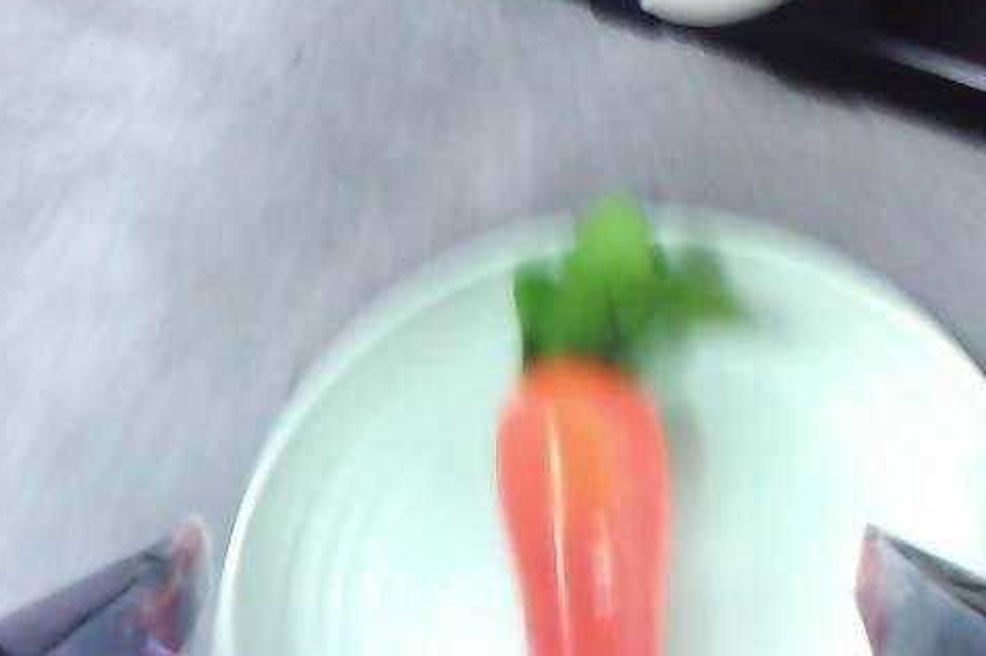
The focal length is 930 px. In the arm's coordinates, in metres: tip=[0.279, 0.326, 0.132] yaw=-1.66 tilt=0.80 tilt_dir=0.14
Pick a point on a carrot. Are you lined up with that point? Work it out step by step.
Carrot: pixel (586, 542)
Spot straight below the gripper: (617, 632)
Error right in the picture ≈ -0.006 m
Error up in the picture ≈ 0.020 m
Picture right, in the arm's axes = (cos(yaw), sin(yaw)) = (cos(-1.66), sin(-1.66)) = (-0.089, -0.996)
Picture up, in the arm's axes = (-sin(yaw), cos(yaw)) = (0.996, -0.089)
Move = error right × picture right + error up × picture up = -0.006 × (-0.089, -0.996) + 0.020 × (0.996, -0.089) = (0.020, 0.004) m
Target = tip + move = (0.279, 0.326) + (0.020, 0.004) = (0.299, 0.330) m
Distance to move = √(0.020² + 0.004²) = 0.02040 m
Lined up (within 0.02 m)? 0.02040 ≥ 0.02, so no
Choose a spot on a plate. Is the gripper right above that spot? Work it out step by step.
Plate: pixel (355, 563)
Spot straight below the gripper: (617, 632)
Error right in the picture ≈ -0.076 m
Error up in the picture ≈ 0.024 m
Picture right, in the arm's axes = (cos(yaw), sin(yaw)) = (cos(-1.66), sin(-1.66)) = (-0.089, -0.996)
Picture up, in the arm's axes = (-sin(yaw), cos(yaw)) = (0.996, -0.089)
Move = error right × picture right + error up × picture up = -0.076 × (-0.089, -0.996) + 0.024 × (0.996, -0.089) = (0.031, 0.074) m
Target = tip + move = (0.279, 0.326) + (0.031, 0.074) = (0.310, 0.400) m
Distance to move = √(0.031² + 0.074²) = 0.080 m
Lined up (within 0.02 m)? 0.080 ≥ 0.02, so no
